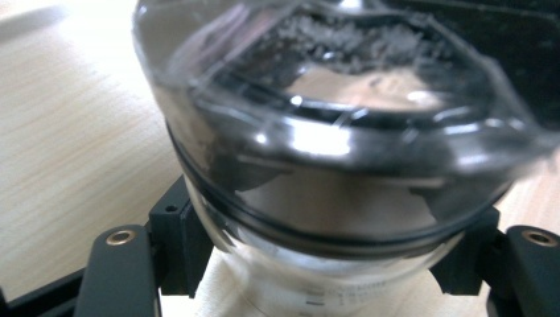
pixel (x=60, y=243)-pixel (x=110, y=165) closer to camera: pixel (x=60, y=243)
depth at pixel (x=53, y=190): 135 mm
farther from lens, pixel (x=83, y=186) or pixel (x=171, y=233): pixel (x=83, y=186)
